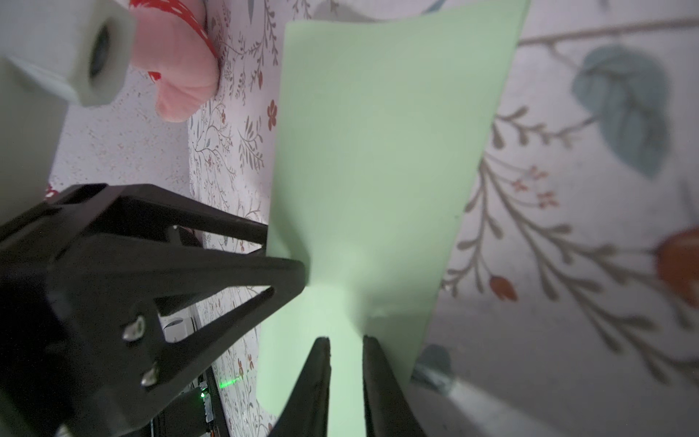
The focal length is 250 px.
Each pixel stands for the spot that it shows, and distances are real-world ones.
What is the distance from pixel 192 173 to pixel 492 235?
50.2 centimetres

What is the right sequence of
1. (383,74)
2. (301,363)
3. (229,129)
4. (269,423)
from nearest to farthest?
1. (383,74)
2. (301,363)
3. (269,423)
4. (229,129)

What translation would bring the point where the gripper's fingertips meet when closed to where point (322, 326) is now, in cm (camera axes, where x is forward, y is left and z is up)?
(2.5, 1.2, -0.2)

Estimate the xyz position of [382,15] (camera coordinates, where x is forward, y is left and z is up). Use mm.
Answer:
(83, -12, 62)

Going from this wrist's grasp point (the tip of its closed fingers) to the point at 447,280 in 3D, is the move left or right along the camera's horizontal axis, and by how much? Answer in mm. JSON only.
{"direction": "right", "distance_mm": 30}

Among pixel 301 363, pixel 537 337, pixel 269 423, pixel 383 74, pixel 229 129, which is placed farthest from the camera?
pixel 229 129

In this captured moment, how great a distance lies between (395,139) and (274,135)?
0.337ft

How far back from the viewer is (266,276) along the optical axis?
0.106m

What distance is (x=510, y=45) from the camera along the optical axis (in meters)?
0.055

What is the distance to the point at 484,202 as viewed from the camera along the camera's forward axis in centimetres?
6.2

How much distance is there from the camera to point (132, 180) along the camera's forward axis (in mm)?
487

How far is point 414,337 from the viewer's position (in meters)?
0.082

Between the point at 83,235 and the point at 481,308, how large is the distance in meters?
0.127

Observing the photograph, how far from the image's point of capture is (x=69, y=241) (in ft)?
0.249

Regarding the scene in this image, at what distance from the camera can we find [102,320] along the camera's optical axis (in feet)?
0.237

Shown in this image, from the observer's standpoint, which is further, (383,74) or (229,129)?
(229,129)

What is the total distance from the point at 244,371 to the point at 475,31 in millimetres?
307

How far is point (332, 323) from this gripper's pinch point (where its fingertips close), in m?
0.021

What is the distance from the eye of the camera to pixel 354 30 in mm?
90

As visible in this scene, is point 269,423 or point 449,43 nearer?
point 449,43

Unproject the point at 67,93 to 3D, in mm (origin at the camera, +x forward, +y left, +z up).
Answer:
(76, 87, 35)

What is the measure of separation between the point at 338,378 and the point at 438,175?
98 millimetres

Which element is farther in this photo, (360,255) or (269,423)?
(269,423)

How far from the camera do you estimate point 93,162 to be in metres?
0.446

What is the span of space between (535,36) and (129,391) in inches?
5.89

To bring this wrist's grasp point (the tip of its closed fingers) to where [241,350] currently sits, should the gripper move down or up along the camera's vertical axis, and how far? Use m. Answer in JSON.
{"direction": "down", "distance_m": 0.086}

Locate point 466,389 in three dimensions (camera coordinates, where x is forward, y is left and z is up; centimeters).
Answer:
(6.9, -3.3, -4.7)
